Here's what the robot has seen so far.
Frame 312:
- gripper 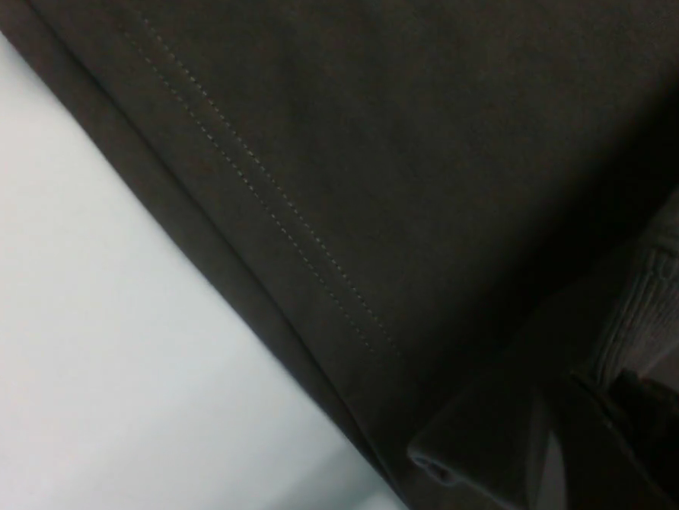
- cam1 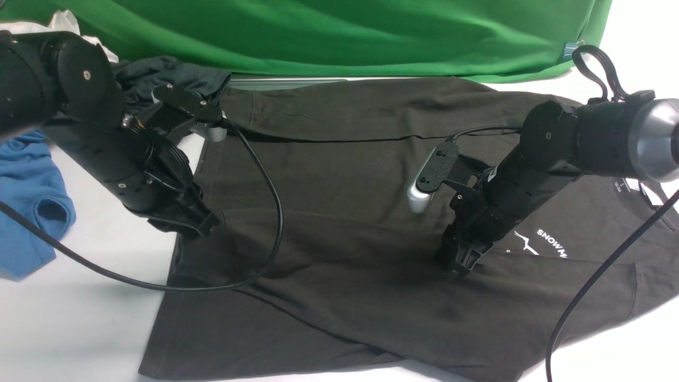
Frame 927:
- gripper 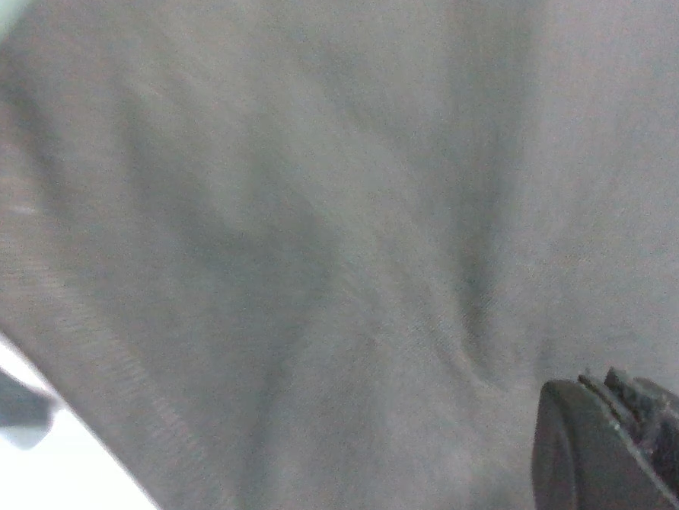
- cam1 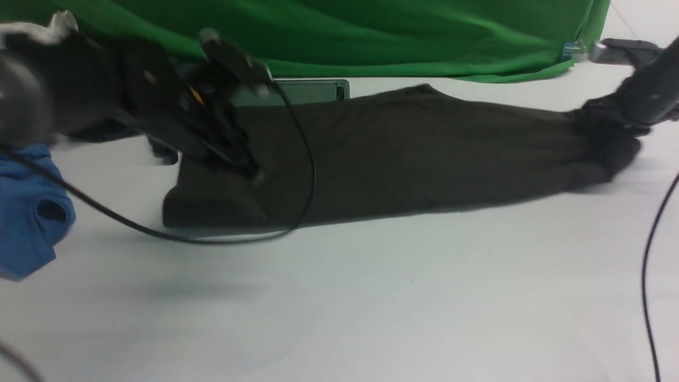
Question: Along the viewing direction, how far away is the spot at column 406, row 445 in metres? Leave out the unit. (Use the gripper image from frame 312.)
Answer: 0.208

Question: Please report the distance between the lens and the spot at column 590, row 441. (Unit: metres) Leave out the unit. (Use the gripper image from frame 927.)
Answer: 0.095

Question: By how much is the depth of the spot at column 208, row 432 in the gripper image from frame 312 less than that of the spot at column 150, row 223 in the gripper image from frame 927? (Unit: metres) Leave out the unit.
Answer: 0.044

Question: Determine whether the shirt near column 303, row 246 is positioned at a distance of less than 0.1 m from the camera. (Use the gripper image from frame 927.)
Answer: No

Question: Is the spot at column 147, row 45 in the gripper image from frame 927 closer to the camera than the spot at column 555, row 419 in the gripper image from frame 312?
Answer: No

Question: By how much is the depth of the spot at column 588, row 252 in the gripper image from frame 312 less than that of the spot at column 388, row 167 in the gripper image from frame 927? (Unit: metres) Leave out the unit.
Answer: 0.042

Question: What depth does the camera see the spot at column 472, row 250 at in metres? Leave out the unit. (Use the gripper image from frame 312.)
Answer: 0.203

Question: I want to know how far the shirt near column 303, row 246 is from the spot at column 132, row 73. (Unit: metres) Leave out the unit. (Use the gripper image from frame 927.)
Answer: 0.092

